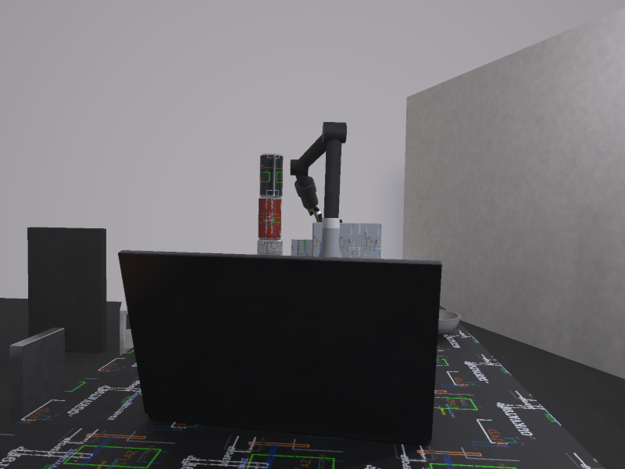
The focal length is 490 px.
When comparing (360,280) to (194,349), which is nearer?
(360,280)

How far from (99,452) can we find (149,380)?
0.086m

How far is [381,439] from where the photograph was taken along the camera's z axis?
0.522 meters

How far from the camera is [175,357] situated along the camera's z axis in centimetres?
53.3

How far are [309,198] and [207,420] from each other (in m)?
1.339

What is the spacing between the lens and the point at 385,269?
45.9 cm

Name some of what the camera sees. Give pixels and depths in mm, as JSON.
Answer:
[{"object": "laptop", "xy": [287, 341], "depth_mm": 503}, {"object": "can", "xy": [269, 218], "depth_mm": 1394}]

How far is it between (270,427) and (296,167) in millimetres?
1271

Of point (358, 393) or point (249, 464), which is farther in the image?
point (358, 393)

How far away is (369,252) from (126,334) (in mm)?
1295

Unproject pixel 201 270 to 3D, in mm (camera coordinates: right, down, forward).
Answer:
(-111, 36, 493)

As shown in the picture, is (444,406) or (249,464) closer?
(249,464)

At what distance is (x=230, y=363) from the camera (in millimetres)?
524

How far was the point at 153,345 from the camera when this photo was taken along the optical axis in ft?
1.748

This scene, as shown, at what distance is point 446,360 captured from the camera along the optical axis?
81.4 cm

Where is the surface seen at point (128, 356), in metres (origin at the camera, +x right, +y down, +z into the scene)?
(-0.301, 0.200, 0.805)

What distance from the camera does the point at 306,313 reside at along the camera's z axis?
1.603ft

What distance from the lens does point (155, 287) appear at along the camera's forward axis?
509mm
